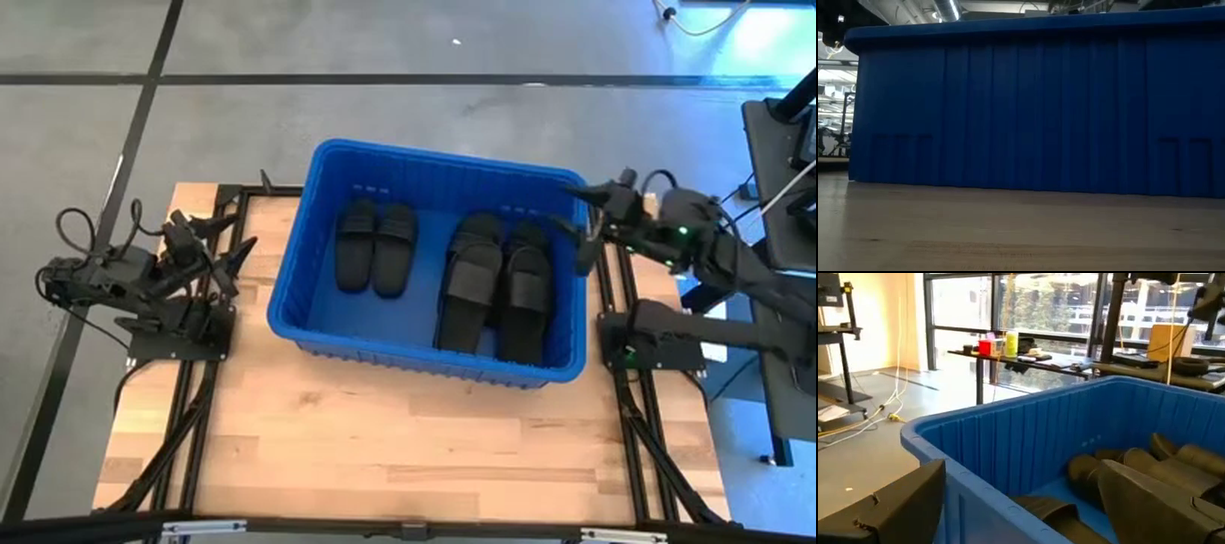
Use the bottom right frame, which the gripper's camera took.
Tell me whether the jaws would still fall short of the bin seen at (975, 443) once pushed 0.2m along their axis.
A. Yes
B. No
A. Yes
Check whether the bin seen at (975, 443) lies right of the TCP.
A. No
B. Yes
A. No
